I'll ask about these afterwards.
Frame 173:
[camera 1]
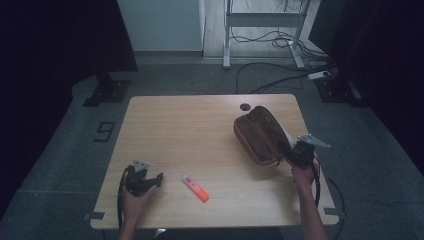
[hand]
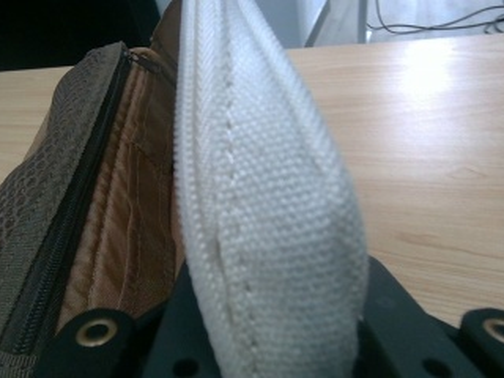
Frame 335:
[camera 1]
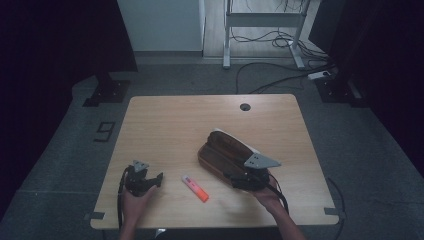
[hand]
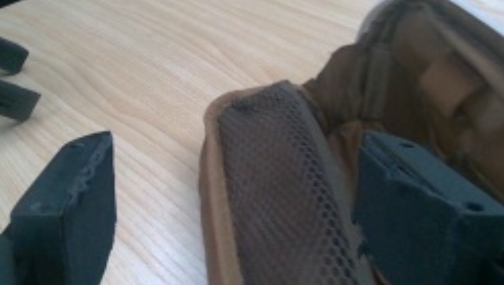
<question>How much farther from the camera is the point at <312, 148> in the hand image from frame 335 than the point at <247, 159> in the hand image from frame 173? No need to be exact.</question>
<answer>144 millimetres</answer>
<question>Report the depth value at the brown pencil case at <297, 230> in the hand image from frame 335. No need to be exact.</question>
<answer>about 184 millimetres</answer>
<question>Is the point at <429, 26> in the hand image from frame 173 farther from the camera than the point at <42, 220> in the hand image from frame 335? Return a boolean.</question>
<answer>true</answer>
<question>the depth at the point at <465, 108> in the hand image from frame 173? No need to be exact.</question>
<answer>about 275 millimetres</answer>
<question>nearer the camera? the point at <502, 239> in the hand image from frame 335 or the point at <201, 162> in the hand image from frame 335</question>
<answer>the point at <502, 239> in the hand image from frame 335</answer>
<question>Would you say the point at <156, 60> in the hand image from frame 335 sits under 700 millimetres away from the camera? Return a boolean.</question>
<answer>true</answer>
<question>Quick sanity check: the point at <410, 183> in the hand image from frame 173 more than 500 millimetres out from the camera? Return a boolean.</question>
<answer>false</answer>
